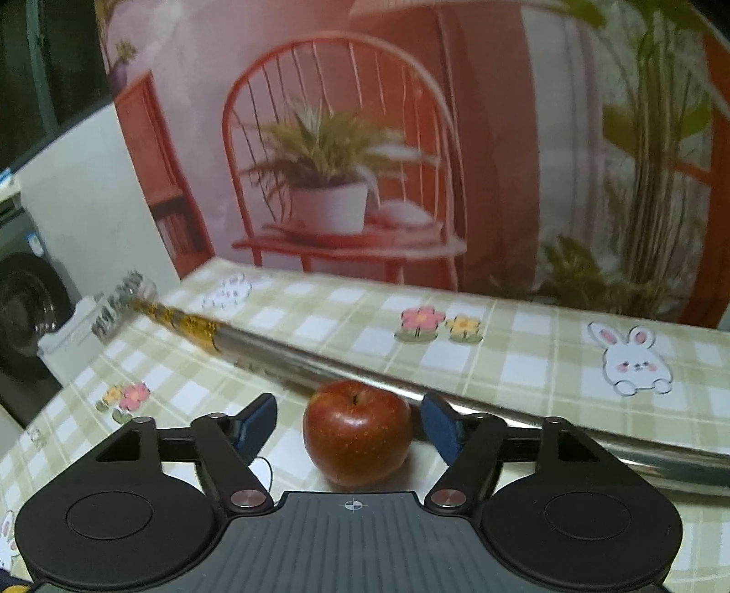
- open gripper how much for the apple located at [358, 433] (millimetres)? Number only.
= 60
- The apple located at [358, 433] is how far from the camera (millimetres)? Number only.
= 164
